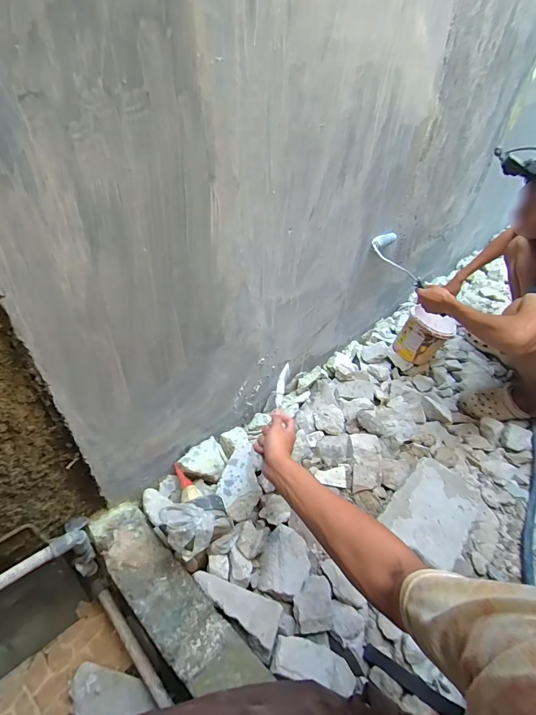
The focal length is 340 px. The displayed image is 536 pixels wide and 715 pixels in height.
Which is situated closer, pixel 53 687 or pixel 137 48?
pixel 137 48

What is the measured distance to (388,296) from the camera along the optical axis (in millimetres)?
1468

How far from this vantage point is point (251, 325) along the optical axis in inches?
32.05

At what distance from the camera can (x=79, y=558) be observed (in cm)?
68.1

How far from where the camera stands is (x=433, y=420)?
1122 mm

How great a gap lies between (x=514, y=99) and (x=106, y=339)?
6.102 feet

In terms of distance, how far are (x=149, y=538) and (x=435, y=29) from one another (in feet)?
4.273

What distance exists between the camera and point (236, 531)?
2.465 feet

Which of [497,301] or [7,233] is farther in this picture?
[497,301]

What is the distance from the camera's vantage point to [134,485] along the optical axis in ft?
2.495

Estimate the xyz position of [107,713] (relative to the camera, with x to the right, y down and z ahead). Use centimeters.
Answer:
(-29.4, 65.4, 63.1)

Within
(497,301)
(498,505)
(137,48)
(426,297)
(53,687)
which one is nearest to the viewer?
(137,48)

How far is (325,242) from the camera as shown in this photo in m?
0.884

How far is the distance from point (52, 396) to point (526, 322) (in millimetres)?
944

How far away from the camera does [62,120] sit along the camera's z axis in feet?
1.236

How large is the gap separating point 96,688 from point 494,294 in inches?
83.77

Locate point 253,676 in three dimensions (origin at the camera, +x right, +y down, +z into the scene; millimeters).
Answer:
(-24, 530, 570)

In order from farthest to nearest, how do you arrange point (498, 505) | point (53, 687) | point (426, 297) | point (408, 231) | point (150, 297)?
point (408, 231), point (426, 297), point (498, 505), point (53, 687), point (150, 297)

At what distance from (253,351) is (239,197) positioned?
372 mm

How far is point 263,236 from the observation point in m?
0.698

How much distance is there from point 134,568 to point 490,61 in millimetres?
1725

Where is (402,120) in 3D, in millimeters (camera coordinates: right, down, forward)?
(345, -609, 883)

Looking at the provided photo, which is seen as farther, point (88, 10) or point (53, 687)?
point (53, 687)
